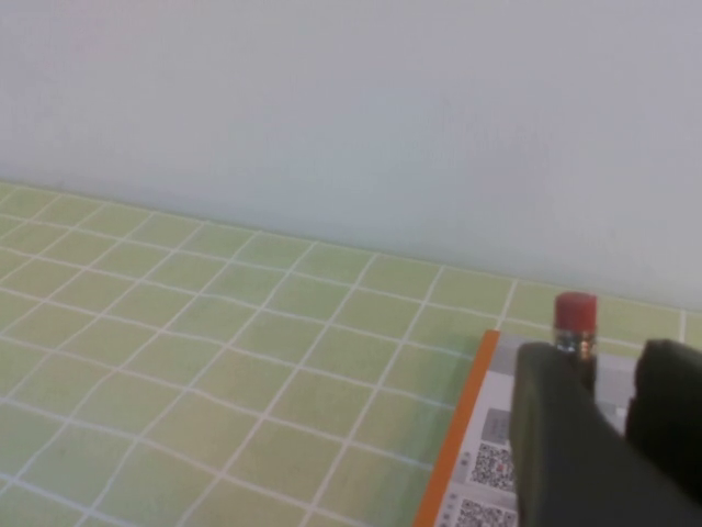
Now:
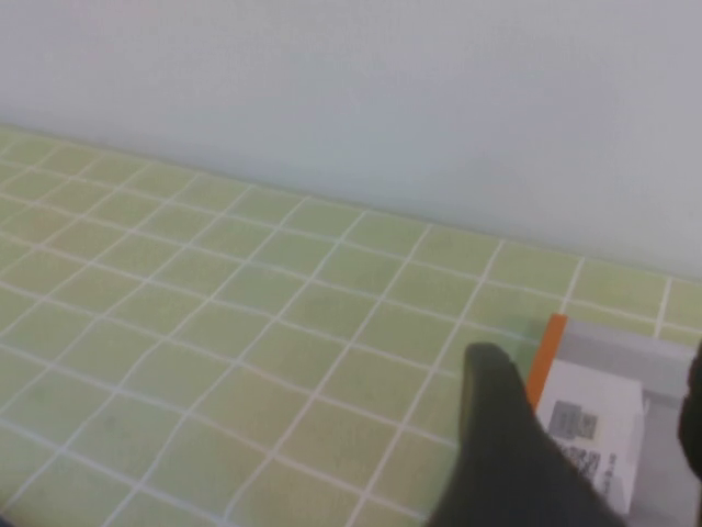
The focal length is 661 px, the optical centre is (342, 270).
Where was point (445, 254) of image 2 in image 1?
[390, 280]
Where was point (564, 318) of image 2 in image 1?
[497, 334]
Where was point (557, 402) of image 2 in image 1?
[490, 409]
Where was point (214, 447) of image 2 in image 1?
[164, 470]
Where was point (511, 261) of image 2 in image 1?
[451, 285]
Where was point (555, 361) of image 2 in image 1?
[488, 373]
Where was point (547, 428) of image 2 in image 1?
[480, 435]
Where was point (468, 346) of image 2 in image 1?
[410, 364]
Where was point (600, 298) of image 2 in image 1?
[533, 315]
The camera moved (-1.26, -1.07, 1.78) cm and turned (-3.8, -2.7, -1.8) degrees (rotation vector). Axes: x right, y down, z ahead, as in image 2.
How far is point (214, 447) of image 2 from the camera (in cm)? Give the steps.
Match in image 1: (164, 470)
Lens distortion: small
Corrected for the turn = (164, 470) rotated by (3.8, 2.7, 1.8) degrees = (194, 416)
Shift in y = 416 - 447 = -31 px
Pixels from centre = 416 - 270 = 146 px
Depth = (focal length * move down - pixels from centre * move ahead) / shift = (661 * (-1.07) - 146 * 1.78) / (-31) = (-707.27 - 259.88) / (-31) = -967.15 / (-31) = 31.2 cm
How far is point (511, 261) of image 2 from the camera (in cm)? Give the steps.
Match in image 1: (451, 285)
Lens distortion: small
Corrected for the turn = (451, 285) rotated by (3.8, 2.7, 1.8) degrees = (484, 245)
Shift in x = 484 - 511 = -27 px
Pixels from centre = 484 - 342 = 142 px
Depth = (focal length * move right - pixels from centre * move ahead) / shift = (661 * (-1.26) - 142 * 1.78) / (-27) = (-832.86 - 252.76) / (-27) = -1085.62 / (-27) = 40.2 cm
